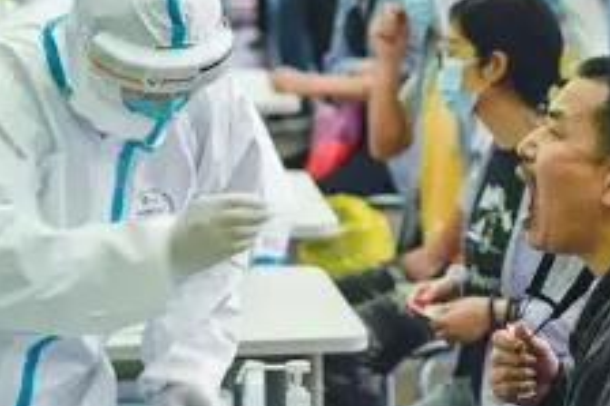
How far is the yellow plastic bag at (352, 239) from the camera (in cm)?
940.8
